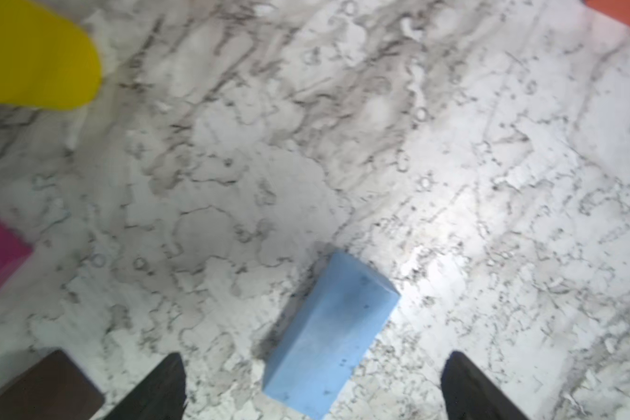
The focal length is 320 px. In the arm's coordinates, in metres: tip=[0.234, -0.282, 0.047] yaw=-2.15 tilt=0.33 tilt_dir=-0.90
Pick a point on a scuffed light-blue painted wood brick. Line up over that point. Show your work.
Scuffed light-blue painted wood brick: pixel (328, 336)
Spot straight below the gripper: (300, 315)
Offset right in the image ~ 0.011 m
Offset up in the image ~ -0.007 m
Image right, in the arm's axes = (cos(yaw), sin(yaw)) = (cos(-2.15), sin(-2.15)) = (-0.547, -0.837)
Image up, in the arm's axes = (-sin(yaw), cos(yaw)) = (0.837, -0.547)
Move = offset right * image right + offset up * image up = 0.011 * (-0.547, -0.837) + (-0.007) * (0.837, -0.547) = (-0.012, -0.005) m
Goal = tip + move = (0.234, -0.282) + (-0.012, -0.005) = (0.222, -0.287) m
Length of the move = sqrt((-0.012)**2 + (-0.005)**2) = 0.013 m
Lined up already (within 0.02 m)? 0.013 < 0.02, so yes
